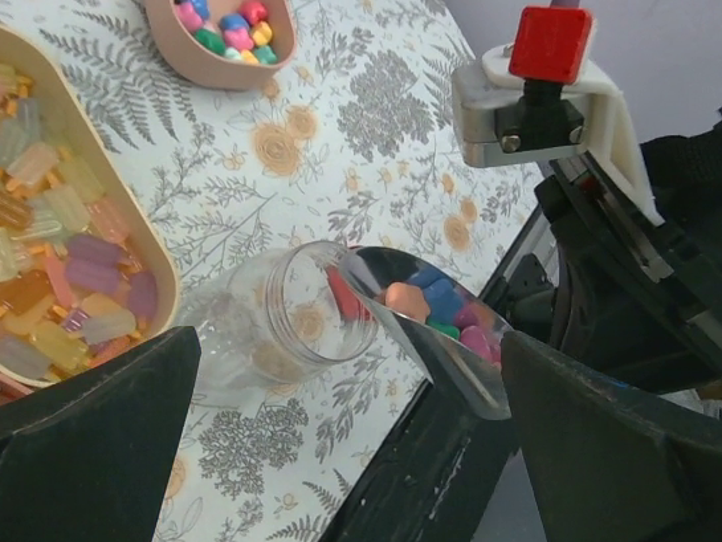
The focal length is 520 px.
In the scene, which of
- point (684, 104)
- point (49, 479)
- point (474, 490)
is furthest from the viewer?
point (684, 104)

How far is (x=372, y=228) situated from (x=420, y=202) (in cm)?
8.0

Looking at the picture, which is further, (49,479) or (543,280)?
(543,280)

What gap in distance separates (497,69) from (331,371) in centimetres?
28.4

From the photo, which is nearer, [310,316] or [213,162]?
[310,316]

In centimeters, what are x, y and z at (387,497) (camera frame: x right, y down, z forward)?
(2.1, 18.0, 40.9)

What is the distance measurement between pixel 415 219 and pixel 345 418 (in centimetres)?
20.8

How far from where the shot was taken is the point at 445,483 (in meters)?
0.451

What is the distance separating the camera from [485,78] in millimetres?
166

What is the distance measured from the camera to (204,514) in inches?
12.31

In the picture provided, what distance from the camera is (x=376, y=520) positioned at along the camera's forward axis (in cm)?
39.6

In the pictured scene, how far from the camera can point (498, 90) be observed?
160 mm

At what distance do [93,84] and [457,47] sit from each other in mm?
456

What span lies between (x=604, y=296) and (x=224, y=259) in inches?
9.93

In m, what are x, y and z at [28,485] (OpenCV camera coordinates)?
(-0.047, 0.030, 0.071)

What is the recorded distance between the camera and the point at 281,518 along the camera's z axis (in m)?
0.344

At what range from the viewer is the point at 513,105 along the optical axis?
0.517 feet

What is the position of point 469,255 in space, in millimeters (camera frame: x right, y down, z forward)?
(115, -17, 555)

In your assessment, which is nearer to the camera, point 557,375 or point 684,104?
point 557,375

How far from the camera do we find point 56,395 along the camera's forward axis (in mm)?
91

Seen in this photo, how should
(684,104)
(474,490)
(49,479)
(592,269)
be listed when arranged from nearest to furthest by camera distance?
1. (49,479)
2. (592,269)
3. (474,490)
4. (684,104)

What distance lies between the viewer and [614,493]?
85mm

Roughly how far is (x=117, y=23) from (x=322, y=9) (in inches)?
8.23
